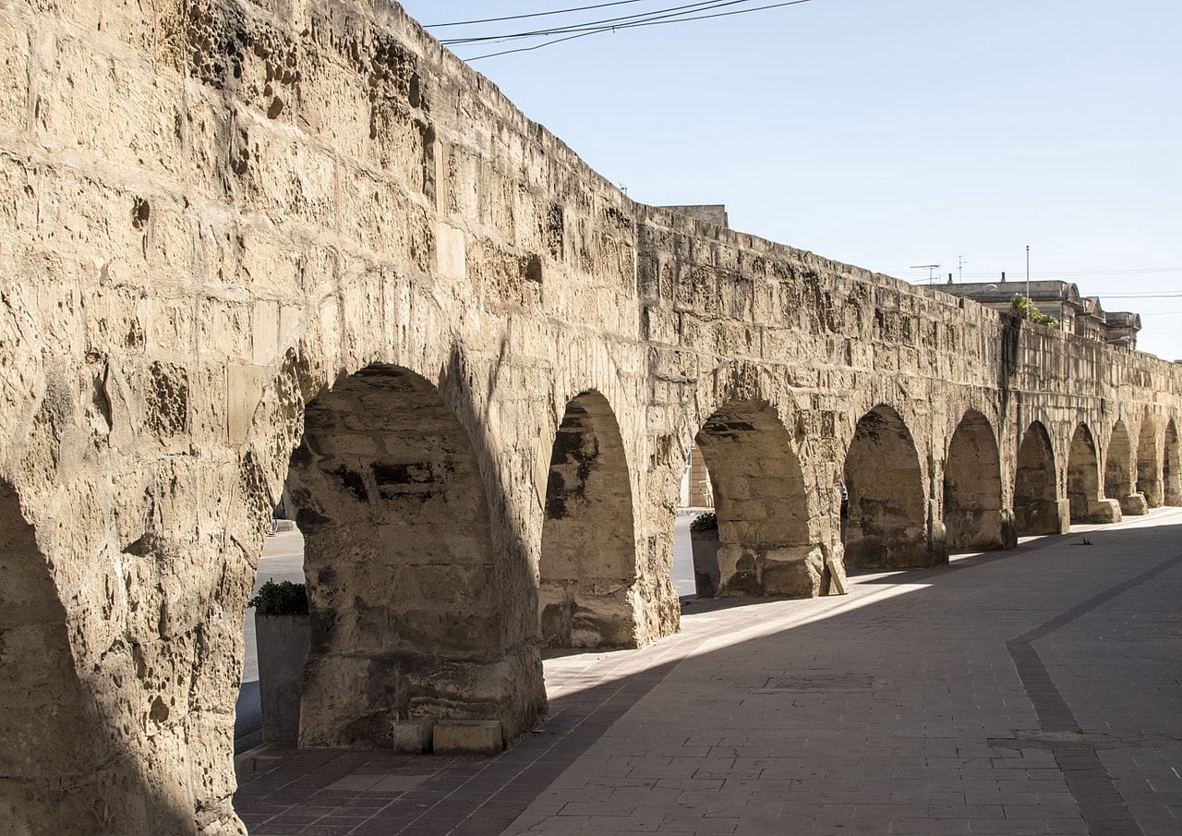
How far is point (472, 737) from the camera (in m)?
5.922
